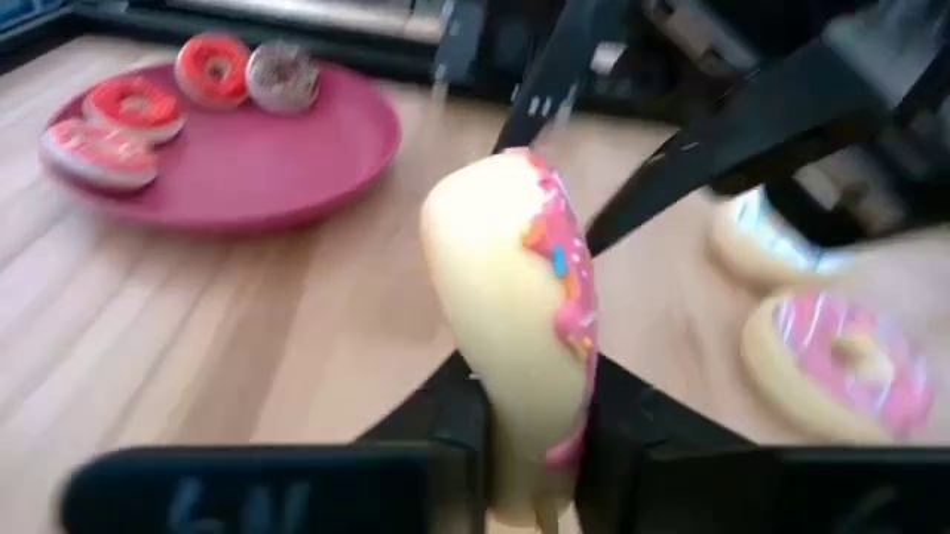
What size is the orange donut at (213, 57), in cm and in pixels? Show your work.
True size ≈ 5.2 cm
Opposite edges: (212, 34), (212, 106)
Apparent size = 106 − 34 = 72 px
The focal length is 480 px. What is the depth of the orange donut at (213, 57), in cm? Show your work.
Distance = focal length × true size ÷ apparent size = 480 × 5.2 ÷ 72 = 34.7 cm
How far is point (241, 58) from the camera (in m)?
0.341
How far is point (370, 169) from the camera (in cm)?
29.7
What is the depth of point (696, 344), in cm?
25.3
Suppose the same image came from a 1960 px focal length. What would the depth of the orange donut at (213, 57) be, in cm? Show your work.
Distance = focal length × true size ÷ apparent size = 1960 × 5.2 ÷ 72 = 141.6 cm
